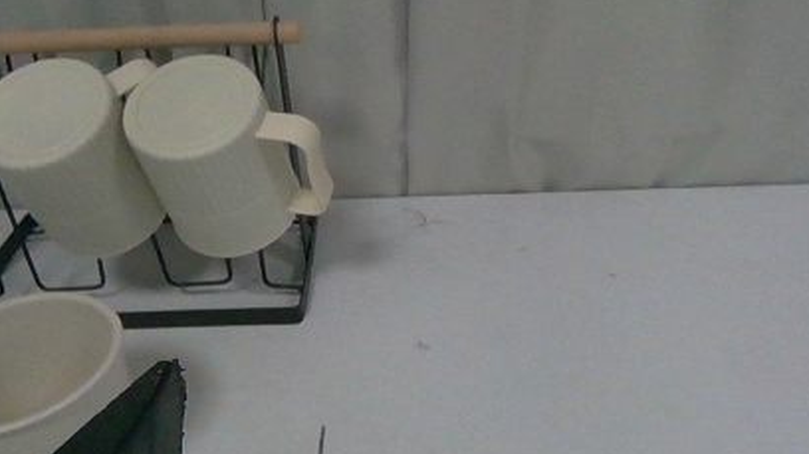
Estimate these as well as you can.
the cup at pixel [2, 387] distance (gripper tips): 0.376 m
